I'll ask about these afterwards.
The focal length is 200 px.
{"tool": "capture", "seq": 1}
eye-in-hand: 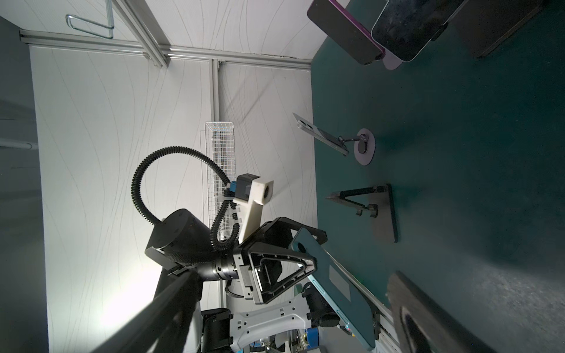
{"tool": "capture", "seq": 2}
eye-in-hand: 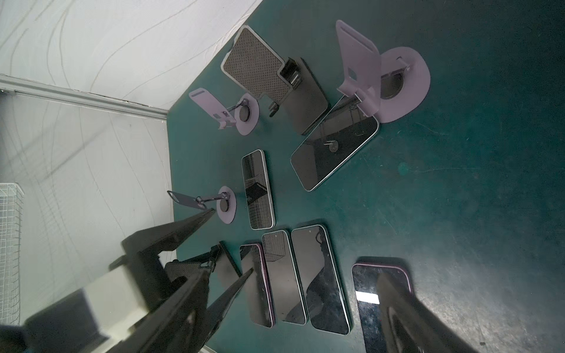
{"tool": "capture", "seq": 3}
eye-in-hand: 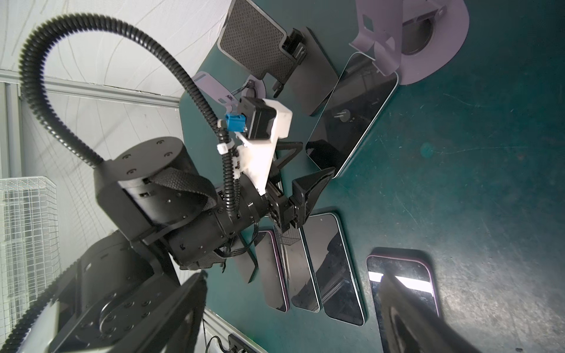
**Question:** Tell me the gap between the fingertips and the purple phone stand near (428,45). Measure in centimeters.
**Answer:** 24.2 centimetres

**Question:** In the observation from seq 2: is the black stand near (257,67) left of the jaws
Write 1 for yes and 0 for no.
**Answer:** 1

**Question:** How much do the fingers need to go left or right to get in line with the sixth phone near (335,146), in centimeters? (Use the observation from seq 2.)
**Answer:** 6.7 centimetres right

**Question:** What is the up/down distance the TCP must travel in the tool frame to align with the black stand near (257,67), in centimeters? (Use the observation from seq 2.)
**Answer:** 8.4 centimetres up

